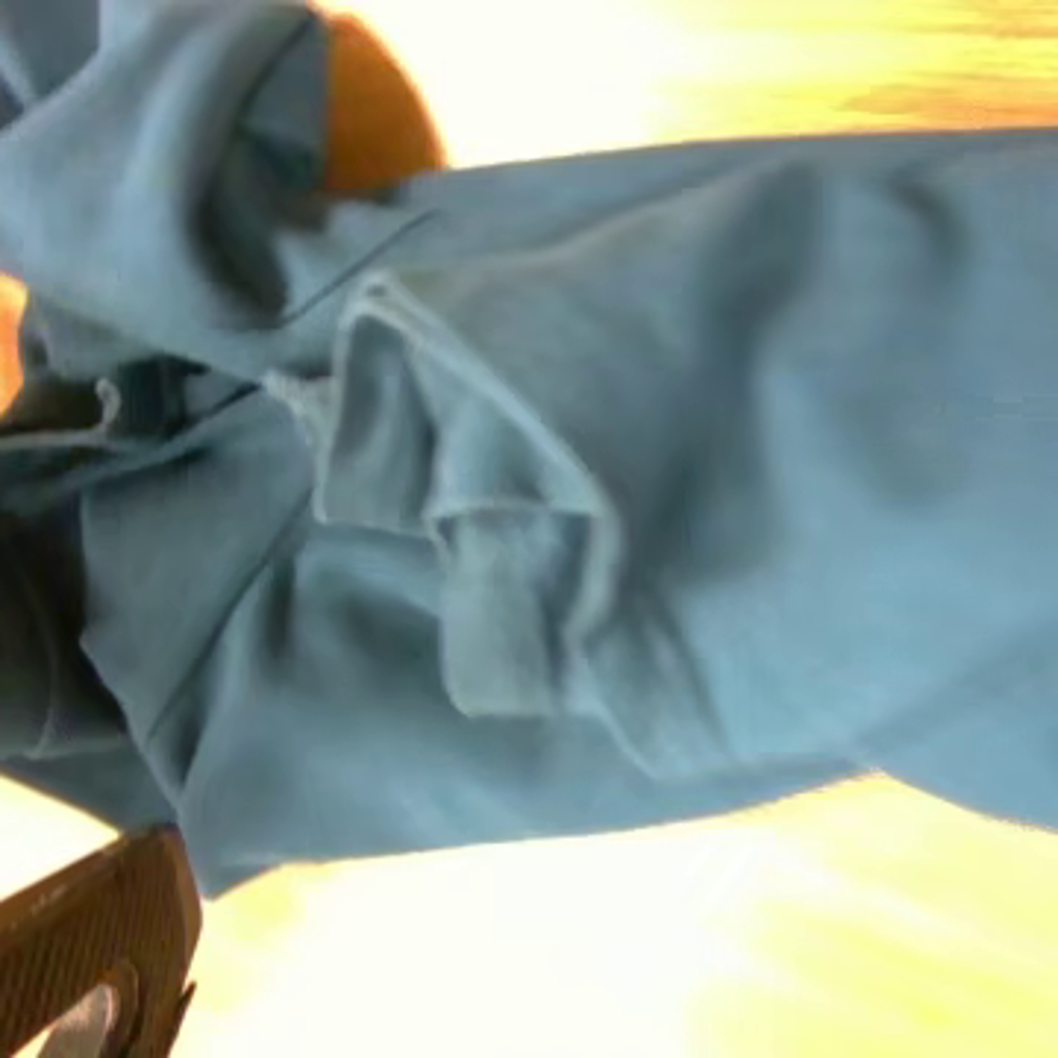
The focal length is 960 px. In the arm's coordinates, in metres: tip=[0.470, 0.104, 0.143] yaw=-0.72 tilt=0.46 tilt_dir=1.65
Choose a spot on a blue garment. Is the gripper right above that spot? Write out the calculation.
Blue garment: pixel (1050, 336)
Where the gripper would land: (863, 626)
Offset right in the picture: about 0.035 m
Offset up in the picture: about 0.063 m
Picture right, in the arm's axes = (cos(yaw), sin(yaw)) = (cos(-0.72), sin(-0.72)) = (0.752, -0.659)
Picture up, in the arm's axes = (-sin(yaw), cos(yaw)) = (0.659, 0.752)
Move = offset right * picture right + offset up * picture up = 0.035 * (0.752, -0.659) + 0.063 * (0.659, 0.752) = (0.068, 0.024) m
Goal = tip + move = (0.470, 0.104) + (0.068, 0.024) = (0.538, 0.128) m
Length of the move = sqrt(0.068^2 + 0.024^2) = 0.072 m
Lined up (within 0.02 m)? 0.072 >= 0.02, so no
